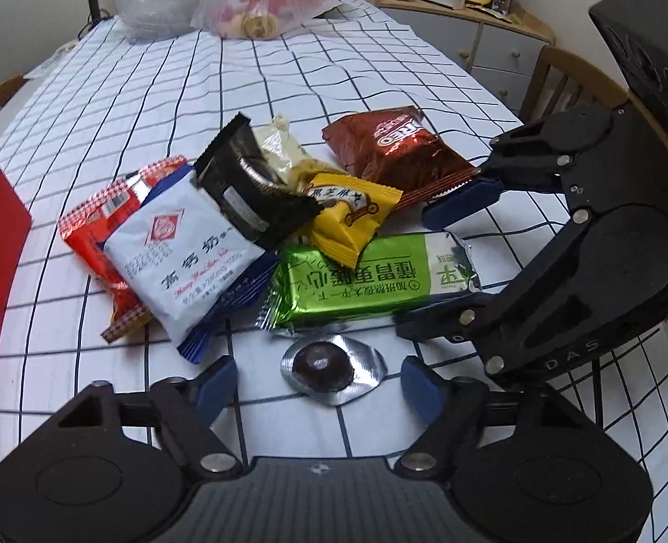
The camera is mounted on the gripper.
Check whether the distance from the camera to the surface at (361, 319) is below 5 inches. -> nope
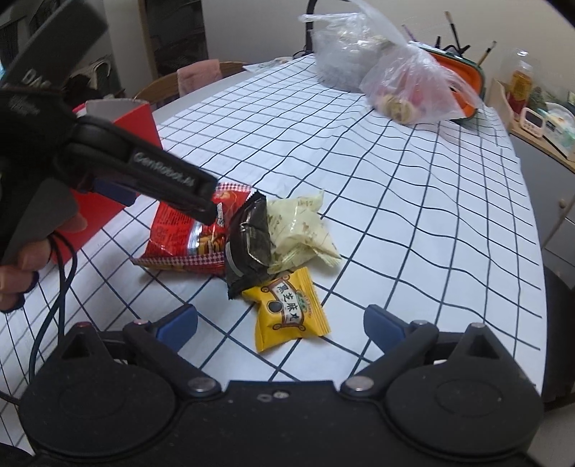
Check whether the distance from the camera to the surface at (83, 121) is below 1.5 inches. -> nope
